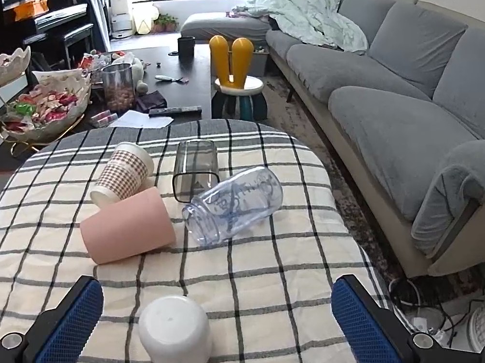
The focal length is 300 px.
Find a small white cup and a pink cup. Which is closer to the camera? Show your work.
Small white cup: pixel (173, 327), depth ~ 23.5 cm
Pink cup: pixel (130, 226), depth ~ 33.6 cm
Compare the depths: 23.5 < 33.6
Answer: small white cup
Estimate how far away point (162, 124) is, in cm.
81.8
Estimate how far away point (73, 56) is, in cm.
261.5
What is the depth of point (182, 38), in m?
1.392
